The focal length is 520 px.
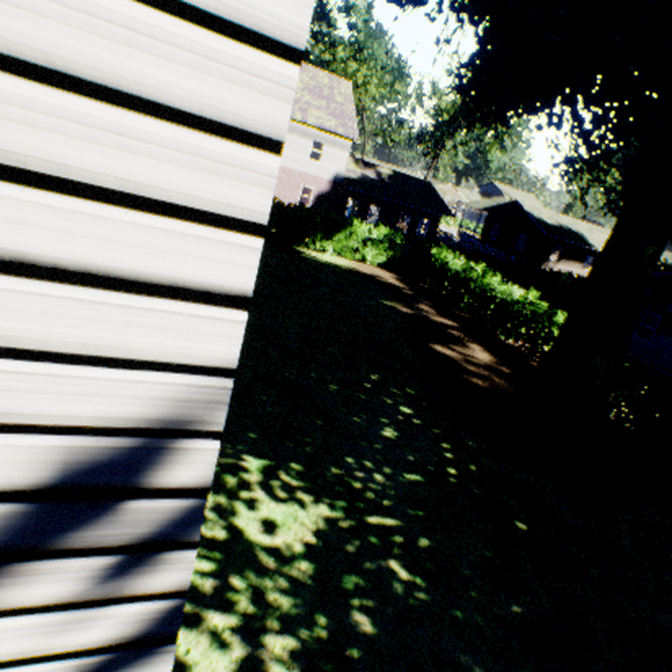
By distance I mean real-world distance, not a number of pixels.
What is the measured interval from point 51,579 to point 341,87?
158 feet

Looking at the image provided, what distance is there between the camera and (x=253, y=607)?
6.52m

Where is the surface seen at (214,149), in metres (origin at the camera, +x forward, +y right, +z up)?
(1.05, -0.22, 0.35)

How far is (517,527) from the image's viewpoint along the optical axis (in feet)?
30.9

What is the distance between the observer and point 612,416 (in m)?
15.4

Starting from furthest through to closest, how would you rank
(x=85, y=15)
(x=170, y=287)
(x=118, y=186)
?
(x=170, y=287), (x=118, y=186), (x=85, y=15)

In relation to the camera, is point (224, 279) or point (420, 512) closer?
point (224, 279)

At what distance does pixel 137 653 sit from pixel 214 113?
1.40m

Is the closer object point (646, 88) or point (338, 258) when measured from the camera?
point (646, 88)

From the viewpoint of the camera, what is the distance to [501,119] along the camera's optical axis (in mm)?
18899

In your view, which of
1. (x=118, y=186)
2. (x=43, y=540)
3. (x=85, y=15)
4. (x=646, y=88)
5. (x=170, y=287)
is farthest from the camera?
(x=646, y=88)

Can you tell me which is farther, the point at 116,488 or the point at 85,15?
the point at 116,488

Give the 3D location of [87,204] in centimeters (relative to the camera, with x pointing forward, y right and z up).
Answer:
(102, -44, 23)

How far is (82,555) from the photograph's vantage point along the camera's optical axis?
1.29 metres

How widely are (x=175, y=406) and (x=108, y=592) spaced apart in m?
0.54

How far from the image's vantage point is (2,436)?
113cm

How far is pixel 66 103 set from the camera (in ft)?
3.13

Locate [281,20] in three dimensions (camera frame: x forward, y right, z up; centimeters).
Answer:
(100, -9, 57)

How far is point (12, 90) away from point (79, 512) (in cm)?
86

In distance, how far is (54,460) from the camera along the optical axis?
118 cm

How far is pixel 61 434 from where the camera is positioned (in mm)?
1166

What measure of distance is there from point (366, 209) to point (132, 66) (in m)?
44.9

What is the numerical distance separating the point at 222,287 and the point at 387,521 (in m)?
8.34
